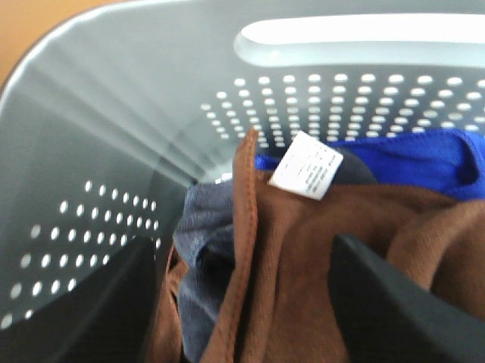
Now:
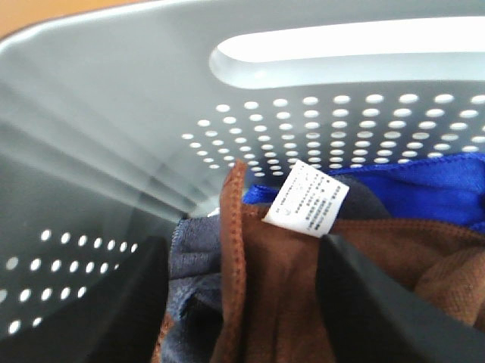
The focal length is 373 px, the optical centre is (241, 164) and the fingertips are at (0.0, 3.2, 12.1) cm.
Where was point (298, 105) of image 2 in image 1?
[304, 82]
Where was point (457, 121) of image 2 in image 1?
[437, 100]
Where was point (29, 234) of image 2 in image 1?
[75, 184]
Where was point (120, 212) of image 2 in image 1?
[143, 173]
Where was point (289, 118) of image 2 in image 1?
[295, 93]
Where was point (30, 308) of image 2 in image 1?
[75, 247]
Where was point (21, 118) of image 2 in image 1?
[76, 84]
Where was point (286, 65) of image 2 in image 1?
[297, 47]
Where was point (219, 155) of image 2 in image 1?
[230, 125]
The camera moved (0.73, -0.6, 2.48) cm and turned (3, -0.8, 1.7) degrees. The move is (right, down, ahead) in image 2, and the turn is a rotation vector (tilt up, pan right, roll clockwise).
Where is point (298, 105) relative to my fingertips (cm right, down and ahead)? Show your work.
In image 1: (304, 82)
Lens distortion: small
With the camera's turn undone = (304, 82) rotated by (-3, 0.8, -1.7) degrees = (307, 100)
Shift in x = 307 - 298 = 9 px, too small to triangulate
Estimated depth ~ 13.1 cm
Right of the camera = (x - centre x) * depth / focal length = (298 - 241) * 13.1 / 373 = 2.0 cm
Down from the camera = (y - centre y) * depth / focal length = (105 - 164) * 13.1 / 373 = -2.1 cm
Offset = (right, down, depth) - fingertips = (2.0, -2.1, 13.1) - (0.0, 3.2, 12.1) = (2.0, -5.3, 1.0) cm
Between the fingers? no
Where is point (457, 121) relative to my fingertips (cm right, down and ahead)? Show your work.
In image 1: (437, 100)
Lens distortion: small
With the camera's turn undone = (437, 100) rotated by (-3, 0.8, -1.7) degrees = (440, 114)
Shift in x = 440 - 457 = -17 px
Pixels from centre = 440 - 241 = 199 px
Depth = (focal length * move right - pixels from centre * move ahead) / shift = (373 * 0.73 - 199 * 2.48) / (-17) = (272.29 - 493.52) / (-17) = -221.23 / (-17) = 13.0 cm
Right of the camera = (x - centre x) * depth / focal length = (457 - 241) * 13.0 / 373 = 7.5 cm
Down from the camera = (y - centre y) * depth / focal length = (121 - 164) * 13.0 / 373 = -1.5 cm
Offset = (right, down, depth) - fingertips = (7.5, -1.5, 13.0) - (0.0, 3.2, 12.1) = (7.5, -4.7, 0.9) cm
Between the fingers? no
